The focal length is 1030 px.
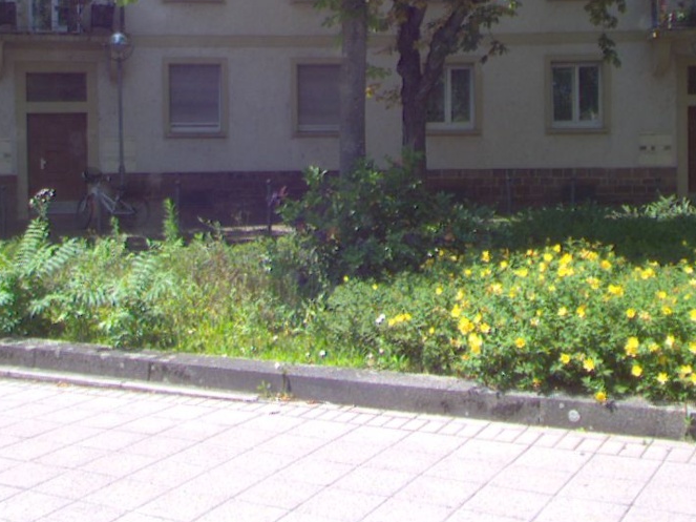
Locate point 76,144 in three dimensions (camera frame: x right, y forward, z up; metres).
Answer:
(-6.28, 23.13, 2.56)

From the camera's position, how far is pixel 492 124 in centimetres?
2456

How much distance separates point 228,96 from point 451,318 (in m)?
18.5

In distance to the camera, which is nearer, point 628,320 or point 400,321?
point 628,320

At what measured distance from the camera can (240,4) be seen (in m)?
23.6

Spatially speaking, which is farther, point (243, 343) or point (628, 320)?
point (243, 343)

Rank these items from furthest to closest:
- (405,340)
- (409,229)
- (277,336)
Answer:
(409,229), (277,336), (405,340)

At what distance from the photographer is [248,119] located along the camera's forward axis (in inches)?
939

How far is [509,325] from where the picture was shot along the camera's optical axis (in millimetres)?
5614

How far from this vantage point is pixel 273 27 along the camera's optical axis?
2375cm

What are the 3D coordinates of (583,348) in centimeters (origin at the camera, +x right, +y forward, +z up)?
(117, 537, -42)

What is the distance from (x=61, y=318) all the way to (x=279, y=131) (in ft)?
55.7

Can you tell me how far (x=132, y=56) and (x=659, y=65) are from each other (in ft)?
39.4

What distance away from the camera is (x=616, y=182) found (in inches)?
969

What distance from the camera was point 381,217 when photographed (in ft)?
25.7

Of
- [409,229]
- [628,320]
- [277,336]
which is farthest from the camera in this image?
[409,229]

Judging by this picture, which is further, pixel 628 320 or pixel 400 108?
pixel 400 108

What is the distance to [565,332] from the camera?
570 centimetres

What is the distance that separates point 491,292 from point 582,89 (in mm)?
20230

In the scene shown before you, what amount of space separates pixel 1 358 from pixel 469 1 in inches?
577

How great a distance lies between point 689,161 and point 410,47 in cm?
787

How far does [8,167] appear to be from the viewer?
73.6 ft

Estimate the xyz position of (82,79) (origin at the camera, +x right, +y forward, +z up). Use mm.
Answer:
(-6148, 23100, 4022)
